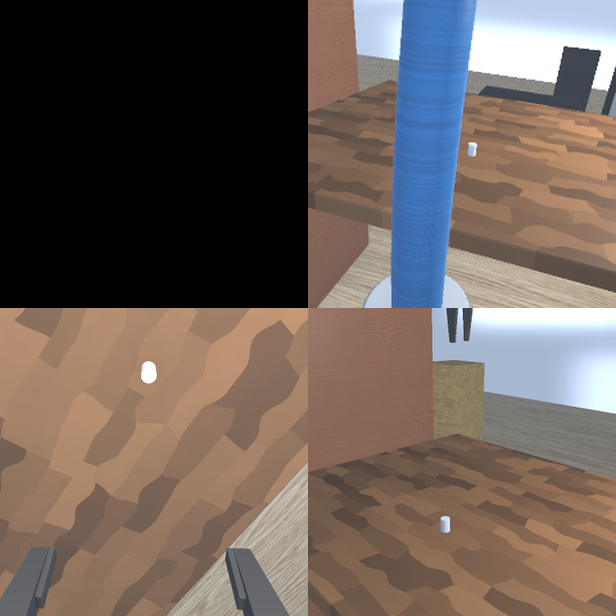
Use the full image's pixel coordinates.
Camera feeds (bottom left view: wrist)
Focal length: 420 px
Compute the distance along the gripper's forward axis from the finger tips to the cap seen at (148, 372). Answer in a sentence.
=> Along where the gripper points, the separation between its tips and the cap seen at (148, 372) is 26.4 cm.
